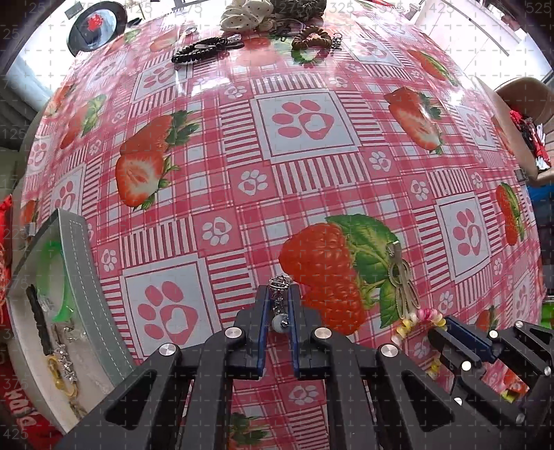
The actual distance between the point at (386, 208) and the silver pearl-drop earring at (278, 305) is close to 4.0 inches.
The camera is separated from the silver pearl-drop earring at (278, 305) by 4.8 inches.
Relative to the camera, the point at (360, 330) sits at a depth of 5.0 inches.
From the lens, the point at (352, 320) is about 5.0 inches away.
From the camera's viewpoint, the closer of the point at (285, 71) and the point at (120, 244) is the point at (120, 244).
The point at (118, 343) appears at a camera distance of 4.4 inches.
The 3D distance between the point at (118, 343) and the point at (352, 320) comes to 6.8 inches.
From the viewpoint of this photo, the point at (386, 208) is 5.5 inches away.
